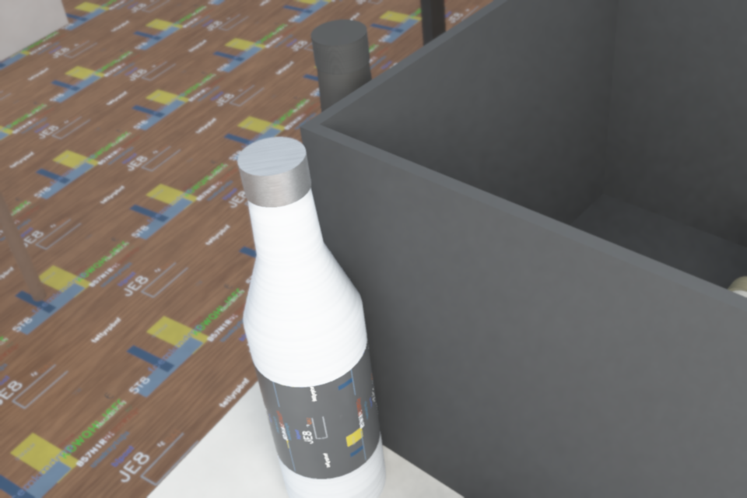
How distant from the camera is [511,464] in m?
0.47

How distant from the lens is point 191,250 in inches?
76.42

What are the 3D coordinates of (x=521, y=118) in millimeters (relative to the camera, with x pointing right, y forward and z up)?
(94, 577, 83)

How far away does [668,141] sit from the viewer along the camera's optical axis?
2.143 ft

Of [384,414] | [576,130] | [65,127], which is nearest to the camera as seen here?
[384,414]

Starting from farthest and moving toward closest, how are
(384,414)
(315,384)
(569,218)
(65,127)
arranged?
1. (65,127)
2. (569,218)
3. (384,414)
4. (315,384)

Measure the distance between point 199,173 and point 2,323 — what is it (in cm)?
58.1

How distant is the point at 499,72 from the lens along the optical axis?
53.6 centimetres

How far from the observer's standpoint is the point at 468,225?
38.5 centimetres

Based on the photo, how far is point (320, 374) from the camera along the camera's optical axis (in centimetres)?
44.0

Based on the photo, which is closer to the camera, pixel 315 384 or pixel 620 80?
pixel 315 384

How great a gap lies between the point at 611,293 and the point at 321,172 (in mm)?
157

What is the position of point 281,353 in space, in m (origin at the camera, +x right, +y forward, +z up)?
(-0.044, 0.431, -0.050)

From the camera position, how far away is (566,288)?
365 millimetres

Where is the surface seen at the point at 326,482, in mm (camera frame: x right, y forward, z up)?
(-26, 494, -128)

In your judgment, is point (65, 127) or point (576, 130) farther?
point (65, 127)

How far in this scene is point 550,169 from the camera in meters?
0.64

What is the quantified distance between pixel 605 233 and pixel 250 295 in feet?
1.12

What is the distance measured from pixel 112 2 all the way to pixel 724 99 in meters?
2.73

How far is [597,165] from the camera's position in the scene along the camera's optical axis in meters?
0.69

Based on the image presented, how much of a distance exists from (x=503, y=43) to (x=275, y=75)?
2.04 meters

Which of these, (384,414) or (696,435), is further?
(384,414)

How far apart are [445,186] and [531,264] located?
0.159ft
